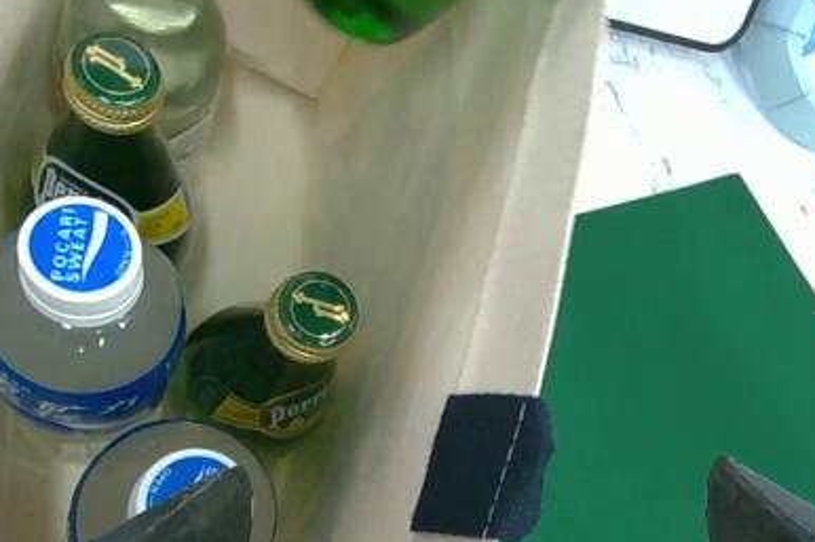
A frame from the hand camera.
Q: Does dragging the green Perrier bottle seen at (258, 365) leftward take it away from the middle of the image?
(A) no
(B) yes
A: (B)
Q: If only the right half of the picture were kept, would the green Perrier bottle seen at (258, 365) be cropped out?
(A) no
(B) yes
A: (B)
